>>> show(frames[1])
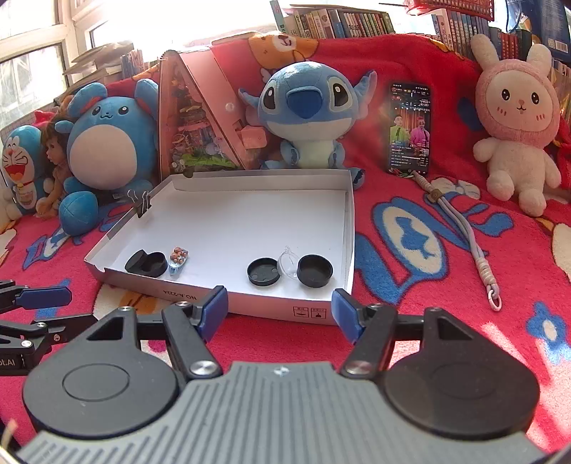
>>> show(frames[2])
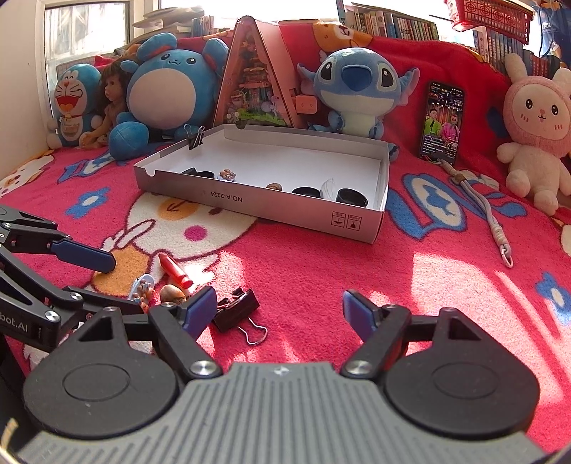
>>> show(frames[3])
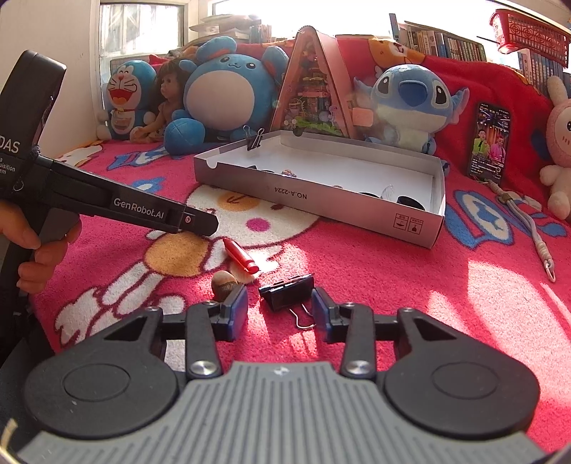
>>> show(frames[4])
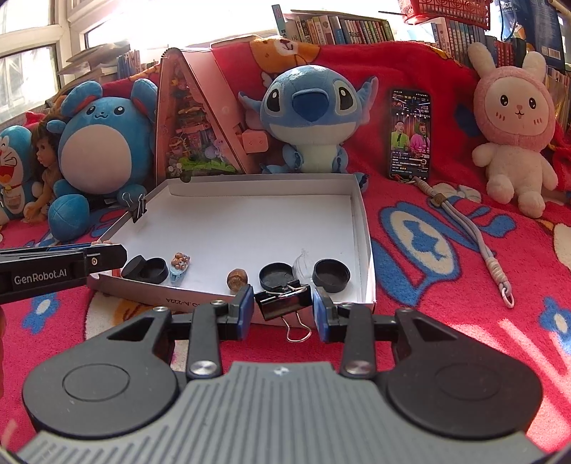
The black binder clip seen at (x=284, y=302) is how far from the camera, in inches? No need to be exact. About 5 inches.
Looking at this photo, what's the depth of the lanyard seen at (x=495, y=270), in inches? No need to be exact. About 8 inches.
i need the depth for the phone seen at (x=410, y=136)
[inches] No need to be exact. About 16 inches.
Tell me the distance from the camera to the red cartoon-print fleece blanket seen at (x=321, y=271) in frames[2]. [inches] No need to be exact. About 8 inches.
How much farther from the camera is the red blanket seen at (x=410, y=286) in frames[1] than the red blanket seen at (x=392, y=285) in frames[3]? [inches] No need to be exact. 2 inches.
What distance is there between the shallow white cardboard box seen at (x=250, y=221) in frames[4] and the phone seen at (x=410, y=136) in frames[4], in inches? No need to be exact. About 12 inches.
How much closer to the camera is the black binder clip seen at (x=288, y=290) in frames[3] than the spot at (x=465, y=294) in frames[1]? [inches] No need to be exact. 2 inches.
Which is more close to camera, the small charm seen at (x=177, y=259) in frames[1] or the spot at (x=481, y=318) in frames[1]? The spot at (x=481, y=318) in frames[1].
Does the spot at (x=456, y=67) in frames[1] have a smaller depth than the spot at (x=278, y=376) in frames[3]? No.
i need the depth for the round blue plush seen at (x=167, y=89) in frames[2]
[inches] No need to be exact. About 17 inches.
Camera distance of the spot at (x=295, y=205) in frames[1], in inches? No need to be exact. About 14 inches.
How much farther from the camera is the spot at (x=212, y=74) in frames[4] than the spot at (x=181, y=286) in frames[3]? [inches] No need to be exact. 7 inches.
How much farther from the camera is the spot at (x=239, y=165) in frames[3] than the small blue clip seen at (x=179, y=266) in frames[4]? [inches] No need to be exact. 6 inches.
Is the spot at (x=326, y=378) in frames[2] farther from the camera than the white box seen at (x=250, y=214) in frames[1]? No.
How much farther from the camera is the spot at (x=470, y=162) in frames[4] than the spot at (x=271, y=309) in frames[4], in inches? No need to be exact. About 10 inches.
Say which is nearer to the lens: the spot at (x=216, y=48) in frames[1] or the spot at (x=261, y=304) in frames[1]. The spot at (x=261, y=304) in frames[1].
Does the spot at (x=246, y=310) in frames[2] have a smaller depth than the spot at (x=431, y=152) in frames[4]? Yes.
